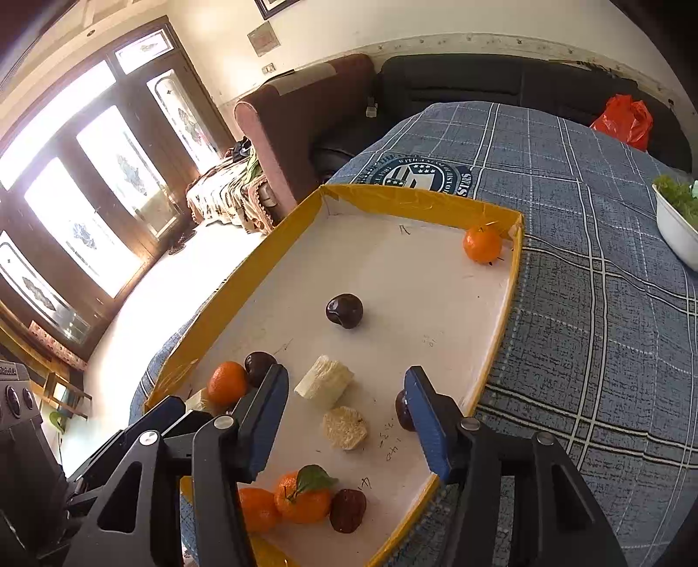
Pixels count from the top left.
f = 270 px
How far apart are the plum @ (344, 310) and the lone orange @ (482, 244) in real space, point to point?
0.129 m

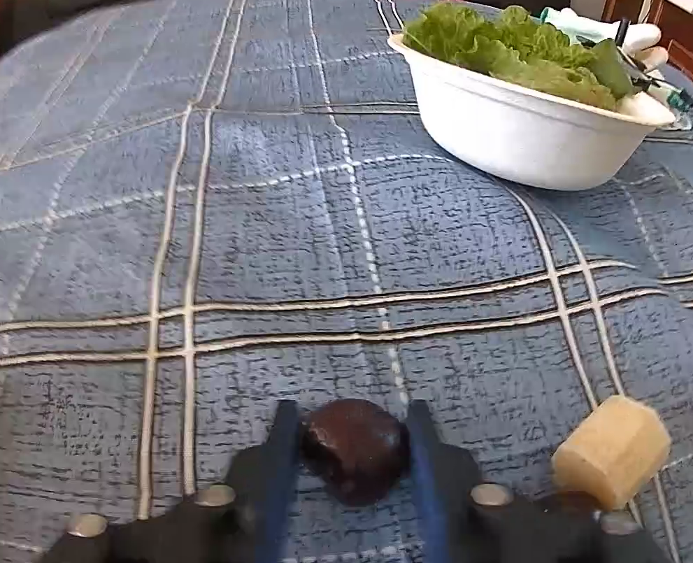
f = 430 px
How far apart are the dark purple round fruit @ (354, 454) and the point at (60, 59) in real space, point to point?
0.460 m

